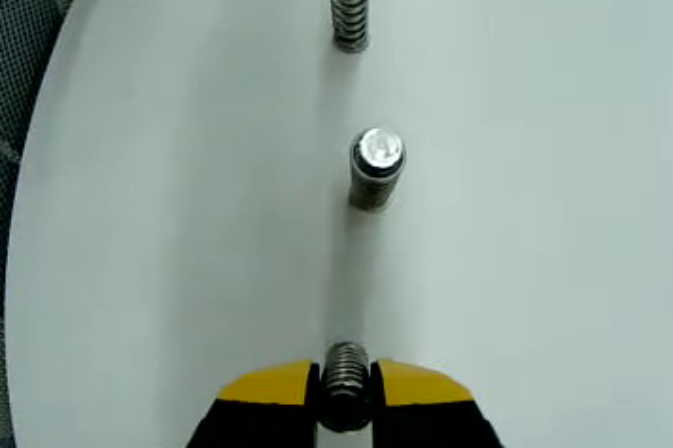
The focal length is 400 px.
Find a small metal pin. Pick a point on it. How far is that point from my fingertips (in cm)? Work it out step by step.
Where the fingertips would meet: at (357, 358), depth: about 12.5 cm
Small metal pin: at (379, 152), depth: about 10.7 cm
Ahead = object depth - fingertip depth = 10.7 - 12.5 = -1.8 cm
Right of the fingertips: about 0.5 cm
Down from the fingertips: about -6.8 cm
Total distance = sqrt(ahead^2 + right^2 + down^2) = sqrt((-1.8)^2 + 0.5^2 + (-6.8)^2) = 7.1 cm
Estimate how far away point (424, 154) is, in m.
0.17
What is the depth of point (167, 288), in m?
0.16
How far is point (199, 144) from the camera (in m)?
0.17
